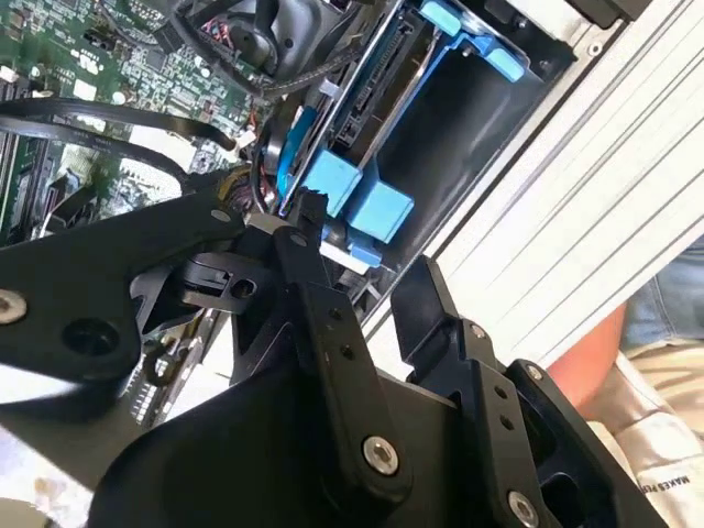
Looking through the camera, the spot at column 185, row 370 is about 29.2 cm away.
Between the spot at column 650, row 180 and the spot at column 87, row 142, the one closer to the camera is the spot at column 87, row 142.
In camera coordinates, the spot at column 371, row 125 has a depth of 19.1 cm.
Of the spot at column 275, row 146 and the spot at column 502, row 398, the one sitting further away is the spot at column 275, row 146.
